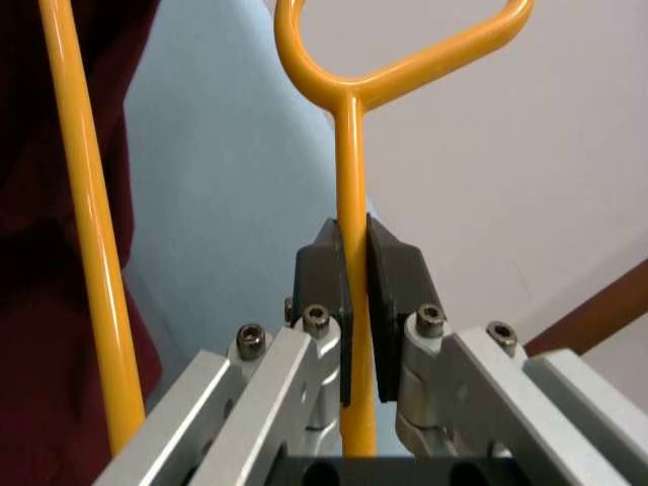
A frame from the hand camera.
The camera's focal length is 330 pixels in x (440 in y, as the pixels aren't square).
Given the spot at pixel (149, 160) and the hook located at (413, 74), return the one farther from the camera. The farther one is the spot at pixel (149, 160).
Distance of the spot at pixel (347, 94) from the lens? I'd say 13.0 cm.
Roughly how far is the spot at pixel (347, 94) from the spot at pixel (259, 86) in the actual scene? Estimated: 41.5 cm.
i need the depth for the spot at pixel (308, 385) Its depth is about 7.7 cm.
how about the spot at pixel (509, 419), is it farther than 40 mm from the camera yes
